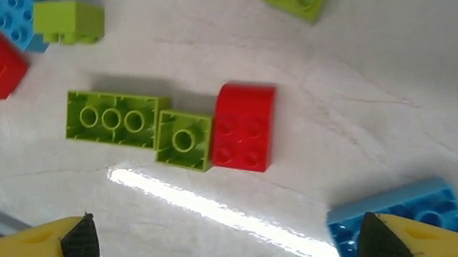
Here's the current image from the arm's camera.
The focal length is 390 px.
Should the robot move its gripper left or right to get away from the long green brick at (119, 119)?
right

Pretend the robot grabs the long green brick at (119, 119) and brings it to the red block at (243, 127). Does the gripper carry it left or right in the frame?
right

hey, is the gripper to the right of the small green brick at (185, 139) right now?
yes

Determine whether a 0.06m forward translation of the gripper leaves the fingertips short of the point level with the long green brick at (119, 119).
yes

